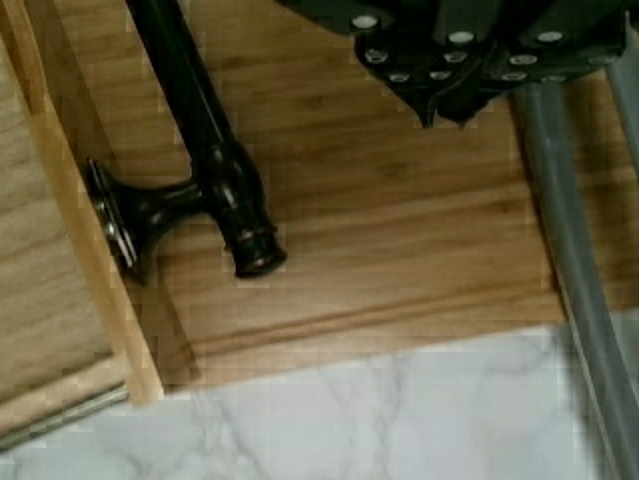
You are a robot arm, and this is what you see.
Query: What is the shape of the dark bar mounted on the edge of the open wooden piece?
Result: A long, straight rounded rod
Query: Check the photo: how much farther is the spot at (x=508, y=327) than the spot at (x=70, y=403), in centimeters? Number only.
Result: 9.4
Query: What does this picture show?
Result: A black gripper hovers over a wooden surface near a dark bar handle mounted on a wooden panel, with a grey strip on the right and a white marbled surface below.
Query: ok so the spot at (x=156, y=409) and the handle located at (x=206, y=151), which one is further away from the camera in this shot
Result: spot at (x=156, y=409)
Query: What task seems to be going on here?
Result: The gripper may be opening or closing a wooden drawer or door, though the photo doesn't make it certain.
